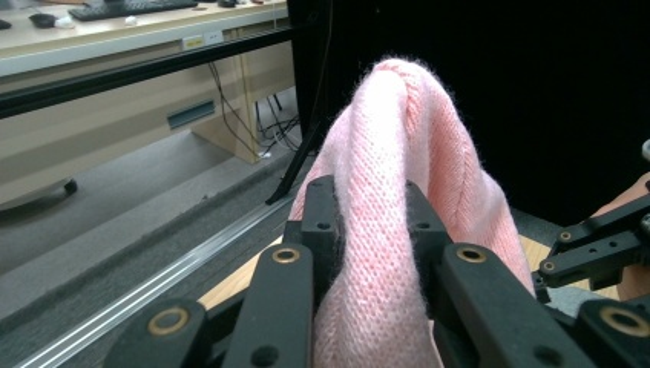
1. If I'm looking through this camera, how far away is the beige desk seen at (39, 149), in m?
1.006 m
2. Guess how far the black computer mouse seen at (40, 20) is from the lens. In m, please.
1.033 m
